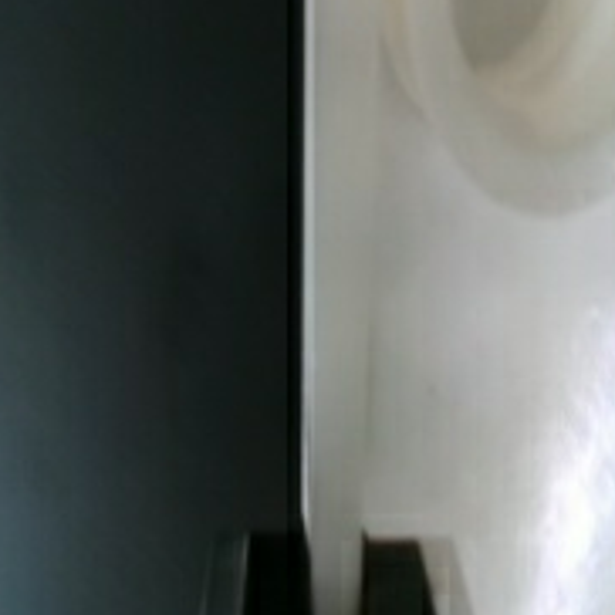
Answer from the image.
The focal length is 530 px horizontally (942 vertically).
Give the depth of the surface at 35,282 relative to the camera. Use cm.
The depth of the surface at 35,282 is 10.0 cm.

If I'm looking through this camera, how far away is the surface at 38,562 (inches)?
From where the picture was taken, the surface at 38,562 is about 4.5 in away.

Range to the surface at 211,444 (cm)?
The z-distance from the camera to the surface at 211,444 is 10.8 cm.

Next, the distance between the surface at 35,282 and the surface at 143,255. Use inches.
A string stretched from the surface at 35,282 to the surface at 143,255 would measure 0.8 in.

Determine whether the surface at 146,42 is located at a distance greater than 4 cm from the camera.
Yep.

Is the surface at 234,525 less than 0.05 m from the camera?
Nope.

